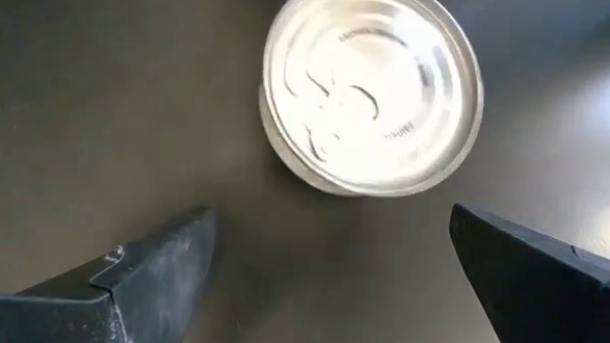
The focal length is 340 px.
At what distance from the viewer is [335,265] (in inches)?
5.93

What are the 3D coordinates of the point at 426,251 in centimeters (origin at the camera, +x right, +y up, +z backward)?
(5.8, -3.8, -16.1)

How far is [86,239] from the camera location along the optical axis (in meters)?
0.13

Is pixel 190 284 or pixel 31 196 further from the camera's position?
pixel 31 196

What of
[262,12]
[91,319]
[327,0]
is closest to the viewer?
[91,319]

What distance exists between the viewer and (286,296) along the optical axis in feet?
0.47

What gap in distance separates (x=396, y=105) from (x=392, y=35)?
28mm

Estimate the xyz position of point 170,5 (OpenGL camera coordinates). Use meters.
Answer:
(-0.059, 0.073, -0.148)

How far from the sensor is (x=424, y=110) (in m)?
0.13

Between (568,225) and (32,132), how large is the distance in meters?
0.26

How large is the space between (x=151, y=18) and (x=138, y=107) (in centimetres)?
4.0

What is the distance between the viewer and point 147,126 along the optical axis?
14.0cm

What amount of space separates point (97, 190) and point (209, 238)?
0.06m

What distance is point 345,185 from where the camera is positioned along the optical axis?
121 millimetres

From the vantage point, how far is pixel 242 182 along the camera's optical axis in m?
0.15

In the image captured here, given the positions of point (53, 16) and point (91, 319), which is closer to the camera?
point (91, 319)

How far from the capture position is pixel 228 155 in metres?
0.15

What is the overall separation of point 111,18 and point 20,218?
0.09 m

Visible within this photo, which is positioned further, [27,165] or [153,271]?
[27,165]

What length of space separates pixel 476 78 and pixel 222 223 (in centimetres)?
11.9

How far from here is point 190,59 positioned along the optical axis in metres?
0.15

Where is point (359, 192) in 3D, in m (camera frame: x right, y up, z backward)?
(0.019, -0.008, -0.121)

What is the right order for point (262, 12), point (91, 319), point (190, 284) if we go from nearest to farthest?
point (91, 319), point (190, 284), point (262, 12)
